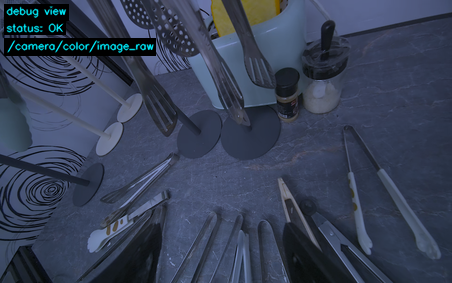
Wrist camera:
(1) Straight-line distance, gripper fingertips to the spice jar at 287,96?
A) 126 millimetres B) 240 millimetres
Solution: B) 240 millimetres
